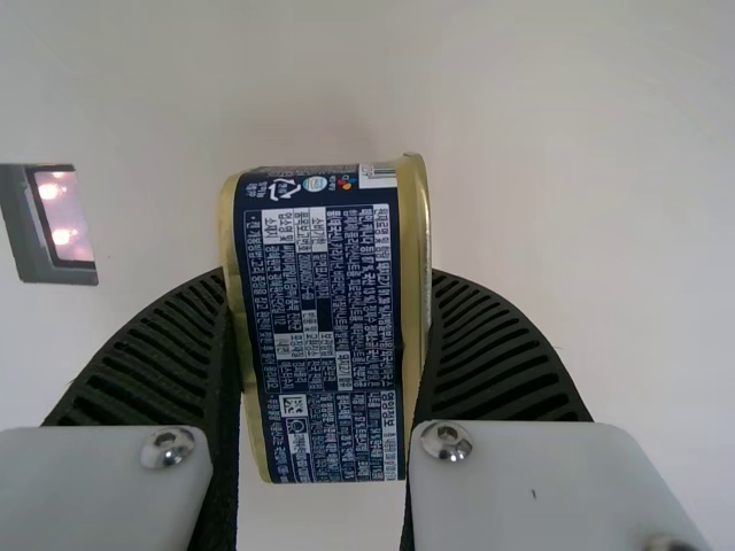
[request] In three-dimensional space, how far apart are the can near column 315, row 332 and the point at column 257, row 147? Answer in cm. Tell me briefly.
[reply] About 10.9 cm, straight-line.
[request] Which one's further back, the point at column 257, row 147 or the can near column 315, row 332? Answer in a sentence.
[reply] It would be the point at column 257, row 147.
[request] How far away does the point at column 239, row 202 sit from the point where this was shot? Answer in cm. Tell me briefly.
[reply] Close to 10.4 cm.
[request] Pick the nearer of the point at column 539, row 137 and the point at column 296, row 276. Answer in a sentence.
[reply] The point at column 296, row 276 is closest.
